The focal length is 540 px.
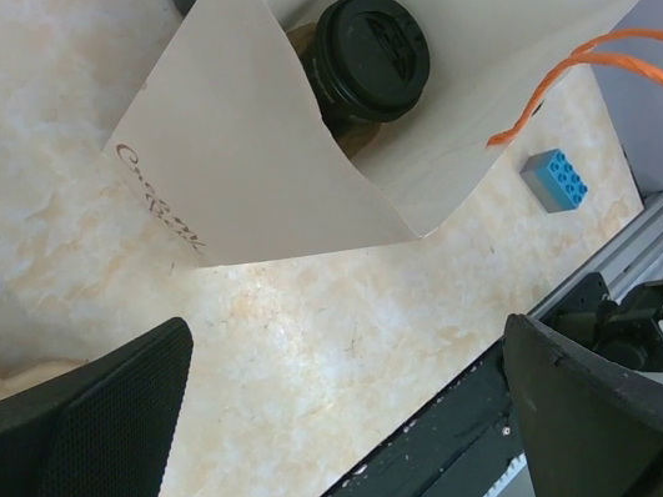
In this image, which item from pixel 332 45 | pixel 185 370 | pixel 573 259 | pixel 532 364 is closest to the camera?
pixel 532 364

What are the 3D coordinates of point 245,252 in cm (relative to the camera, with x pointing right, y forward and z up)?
(-5.1, 32.4, -0.3)

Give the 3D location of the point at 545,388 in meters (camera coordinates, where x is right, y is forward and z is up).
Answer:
(0.047, 0.116, -0.031)

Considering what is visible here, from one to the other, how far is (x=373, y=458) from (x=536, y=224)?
1.057 feet

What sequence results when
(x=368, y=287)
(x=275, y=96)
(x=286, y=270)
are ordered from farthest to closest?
(x=368, y=287)
(x=286, y=270)
(x=275, y=96)

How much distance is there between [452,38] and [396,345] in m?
0.273

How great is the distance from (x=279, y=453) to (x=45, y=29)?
365 millimetres

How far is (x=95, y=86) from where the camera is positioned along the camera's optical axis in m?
0.398

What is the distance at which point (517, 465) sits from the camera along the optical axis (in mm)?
561

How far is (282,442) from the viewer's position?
445mm

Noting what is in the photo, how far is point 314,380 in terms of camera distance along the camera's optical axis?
0.463 metres

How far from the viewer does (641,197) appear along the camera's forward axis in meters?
0.780

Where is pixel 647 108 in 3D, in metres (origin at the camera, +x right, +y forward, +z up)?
(0.424, 0.709, 0.188)

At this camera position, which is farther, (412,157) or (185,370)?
(412,157)

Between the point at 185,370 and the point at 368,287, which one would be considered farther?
the point at 368,287

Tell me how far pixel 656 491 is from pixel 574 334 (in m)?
0.540

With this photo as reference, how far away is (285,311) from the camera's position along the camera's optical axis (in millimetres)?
456

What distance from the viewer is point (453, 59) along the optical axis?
15.37 inches

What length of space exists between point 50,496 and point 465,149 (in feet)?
0.683

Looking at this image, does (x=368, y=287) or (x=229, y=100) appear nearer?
(x=229, y=100)

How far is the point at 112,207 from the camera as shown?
397 millimetres

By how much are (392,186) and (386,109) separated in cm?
12.8

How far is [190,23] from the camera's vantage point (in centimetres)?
20.4
